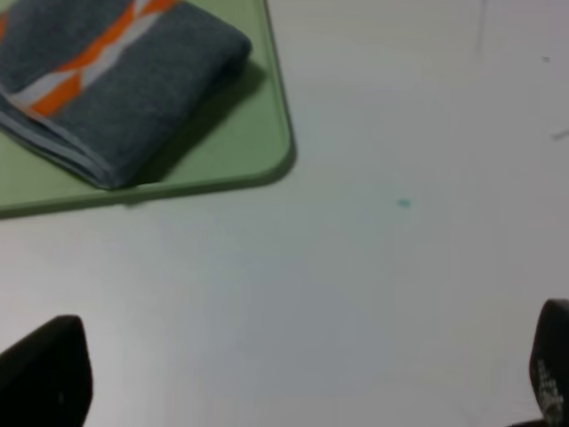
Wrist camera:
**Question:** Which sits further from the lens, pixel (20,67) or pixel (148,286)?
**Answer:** pixel (20,67)

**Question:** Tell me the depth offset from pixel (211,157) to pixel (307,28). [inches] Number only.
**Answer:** 2.5

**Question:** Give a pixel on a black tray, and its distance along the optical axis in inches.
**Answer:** not visible

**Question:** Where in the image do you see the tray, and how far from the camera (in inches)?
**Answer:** (250,151), 15.4 in

